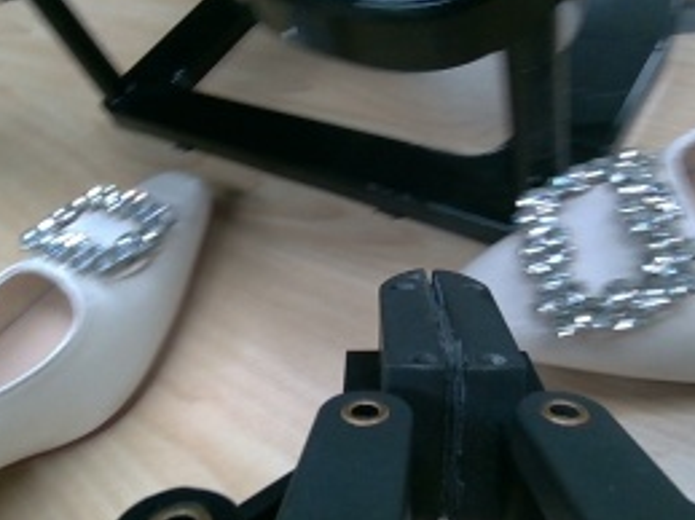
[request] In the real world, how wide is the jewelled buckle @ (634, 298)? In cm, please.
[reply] 4.1
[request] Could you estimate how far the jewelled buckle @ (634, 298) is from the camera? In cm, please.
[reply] 14.3
